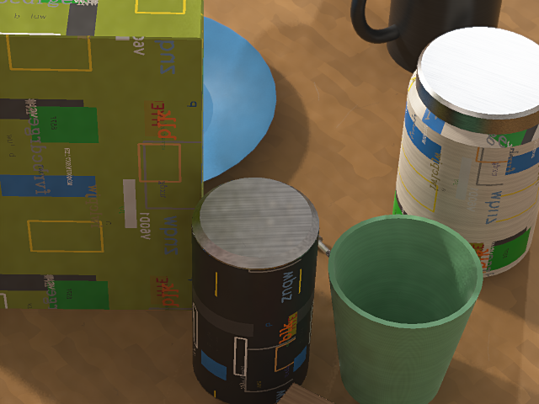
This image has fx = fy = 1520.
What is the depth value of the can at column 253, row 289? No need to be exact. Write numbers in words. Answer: seventy-seven centimetres
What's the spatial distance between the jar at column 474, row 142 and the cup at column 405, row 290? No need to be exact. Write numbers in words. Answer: nine centimetres
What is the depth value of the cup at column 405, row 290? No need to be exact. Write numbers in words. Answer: eighty-six centimetres
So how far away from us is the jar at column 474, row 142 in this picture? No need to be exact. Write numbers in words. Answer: eighty-four centimetres
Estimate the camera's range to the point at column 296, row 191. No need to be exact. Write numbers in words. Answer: eighty centimetres
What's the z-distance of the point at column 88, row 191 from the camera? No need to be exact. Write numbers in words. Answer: eighty-three centimetres
